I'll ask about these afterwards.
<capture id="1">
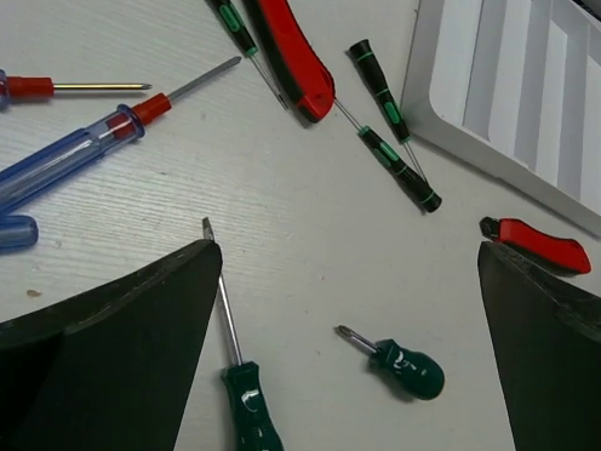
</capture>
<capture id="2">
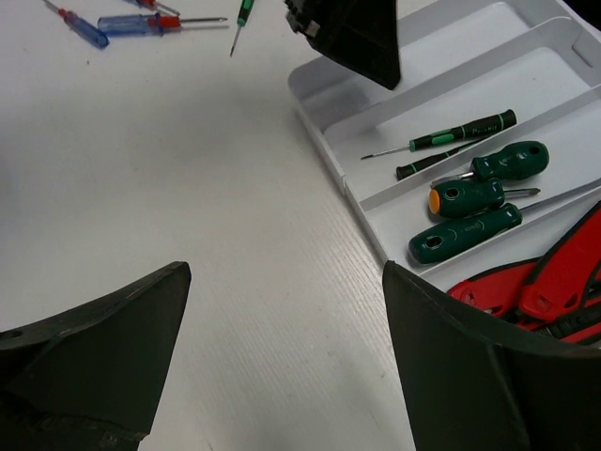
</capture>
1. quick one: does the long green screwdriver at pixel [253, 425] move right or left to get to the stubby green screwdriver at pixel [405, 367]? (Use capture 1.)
Right
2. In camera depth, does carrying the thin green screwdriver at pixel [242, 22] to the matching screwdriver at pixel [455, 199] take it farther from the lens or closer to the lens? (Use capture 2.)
Closer
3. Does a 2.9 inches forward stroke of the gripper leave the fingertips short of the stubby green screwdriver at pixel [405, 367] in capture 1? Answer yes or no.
No
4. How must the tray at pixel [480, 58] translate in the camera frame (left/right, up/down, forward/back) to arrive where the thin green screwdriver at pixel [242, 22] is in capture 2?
9.9 inches to the left, then 3.7 inches up, then 4.1 inches forward
